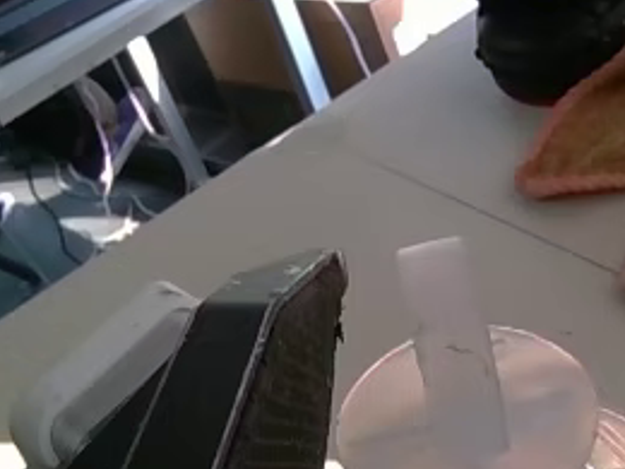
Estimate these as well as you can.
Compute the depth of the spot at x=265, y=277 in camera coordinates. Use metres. approximately 0.089 metres
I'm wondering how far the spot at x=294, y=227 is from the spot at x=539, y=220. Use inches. approximately 7.2 inches
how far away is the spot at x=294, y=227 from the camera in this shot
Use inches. approximately 26.6 inches
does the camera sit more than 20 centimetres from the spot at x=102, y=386 yes
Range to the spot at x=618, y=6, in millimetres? approximately 639 millimetres
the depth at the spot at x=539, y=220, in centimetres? approximately 57.2 centimetres
